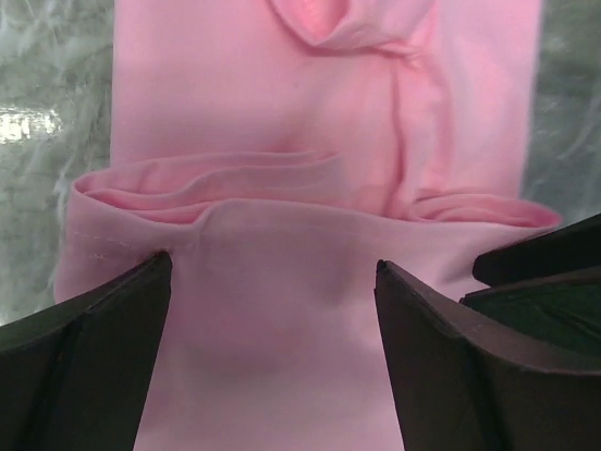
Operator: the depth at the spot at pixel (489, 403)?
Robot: Looks like 6.6 cm.
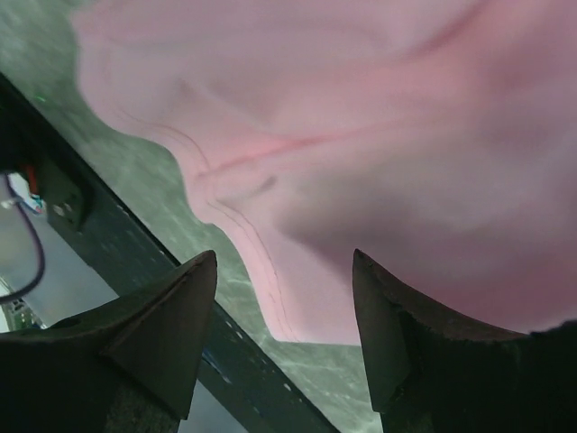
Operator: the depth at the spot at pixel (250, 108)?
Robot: Looks like 15.8 cm.
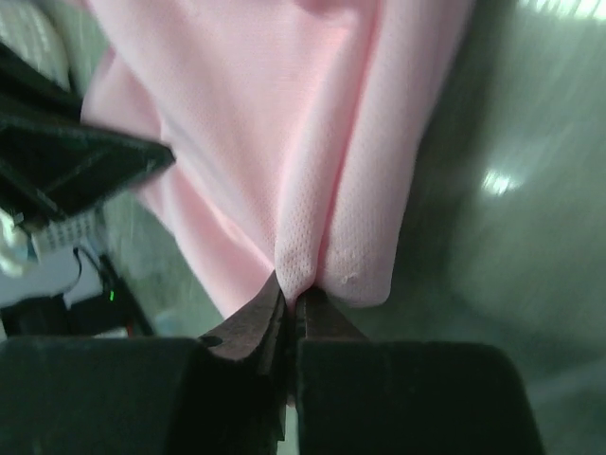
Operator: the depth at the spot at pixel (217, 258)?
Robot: Looks like 19.5 cm.
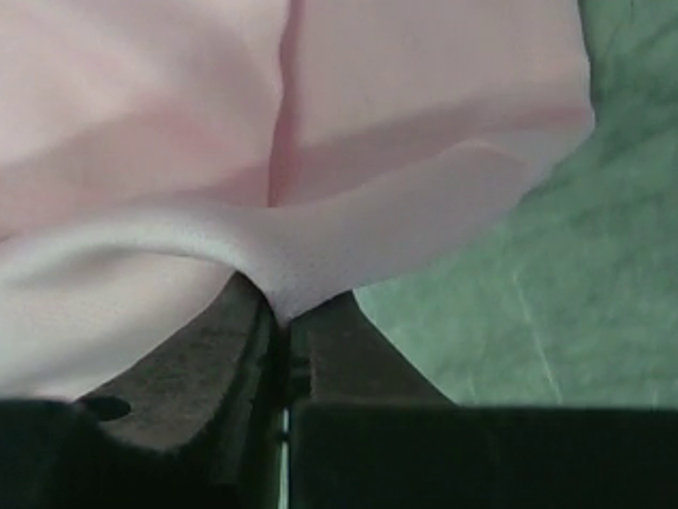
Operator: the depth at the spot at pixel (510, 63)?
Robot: Looks like 22.1 cm.
